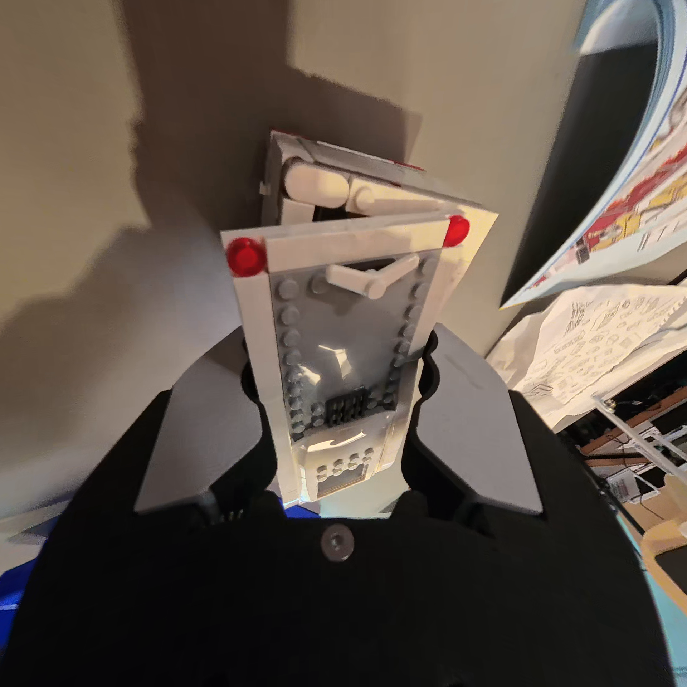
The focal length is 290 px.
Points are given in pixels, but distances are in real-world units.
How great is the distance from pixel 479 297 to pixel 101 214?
21.8 cm

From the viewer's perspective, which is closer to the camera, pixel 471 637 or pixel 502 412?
pixel 471 637

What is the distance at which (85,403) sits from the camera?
0.602 ft

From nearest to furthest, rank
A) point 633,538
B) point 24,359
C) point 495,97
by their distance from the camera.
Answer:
point 495,97 < point 24,359 < point 633,538

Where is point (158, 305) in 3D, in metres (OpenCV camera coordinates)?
(-0.097, -0.020, 0.151)

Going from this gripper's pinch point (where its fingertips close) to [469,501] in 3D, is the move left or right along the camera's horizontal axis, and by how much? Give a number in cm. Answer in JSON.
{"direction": "right", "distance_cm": 2.7}

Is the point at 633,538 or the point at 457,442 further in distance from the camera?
the point at 633,538

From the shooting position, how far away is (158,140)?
0.107 m

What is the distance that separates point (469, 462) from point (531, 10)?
16.4 cm

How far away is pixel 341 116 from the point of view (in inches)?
4.57

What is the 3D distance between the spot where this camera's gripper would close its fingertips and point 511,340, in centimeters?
17.2

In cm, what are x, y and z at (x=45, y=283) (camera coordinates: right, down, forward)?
(-13.5, -2.7, 13.1)

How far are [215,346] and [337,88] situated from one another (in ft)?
0.355

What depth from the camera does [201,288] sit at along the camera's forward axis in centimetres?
15.1

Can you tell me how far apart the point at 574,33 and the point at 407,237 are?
131 mm

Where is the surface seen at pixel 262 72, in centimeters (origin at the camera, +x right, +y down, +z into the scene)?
(-2.9, -9.6, 10.2)

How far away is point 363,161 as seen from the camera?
9.6 cm

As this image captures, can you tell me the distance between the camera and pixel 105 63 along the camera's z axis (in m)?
0.092

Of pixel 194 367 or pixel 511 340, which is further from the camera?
pixel 511 340

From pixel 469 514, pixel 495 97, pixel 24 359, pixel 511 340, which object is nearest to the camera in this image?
pixel 469 514

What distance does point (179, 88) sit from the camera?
10.0 centimetres

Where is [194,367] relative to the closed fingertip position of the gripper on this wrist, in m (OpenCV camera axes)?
(-0.049, 0.017, -0.047)

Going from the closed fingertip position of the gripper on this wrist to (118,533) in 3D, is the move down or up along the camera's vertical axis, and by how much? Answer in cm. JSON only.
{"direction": "down", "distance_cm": 4.5}

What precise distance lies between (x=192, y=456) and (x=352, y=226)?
67 millimetres

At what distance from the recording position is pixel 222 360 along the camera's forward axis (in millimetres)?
100

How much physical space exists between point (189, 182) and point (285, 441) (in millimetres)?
112

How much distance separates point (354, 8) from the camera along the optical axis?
0.318ft
